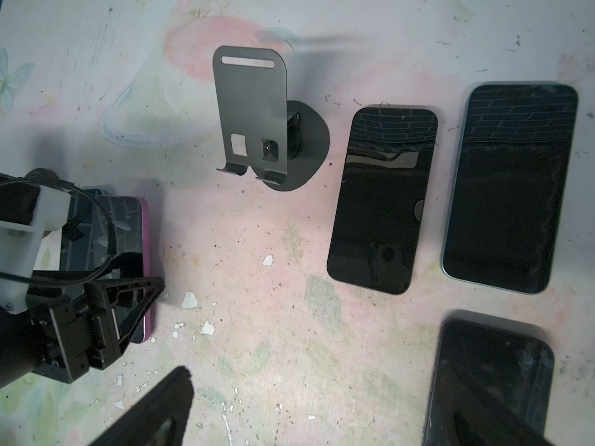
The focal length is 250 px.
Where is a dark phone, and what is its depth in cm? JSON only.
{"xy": [516, 143], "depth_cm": 19.2}
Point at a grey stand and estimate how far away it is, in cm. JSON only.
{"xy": [283, 129], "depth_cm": 18.4}
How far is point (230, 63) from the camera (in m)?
0.173
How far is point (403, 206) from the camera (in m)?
0.214
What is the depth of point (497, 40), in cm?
20.9
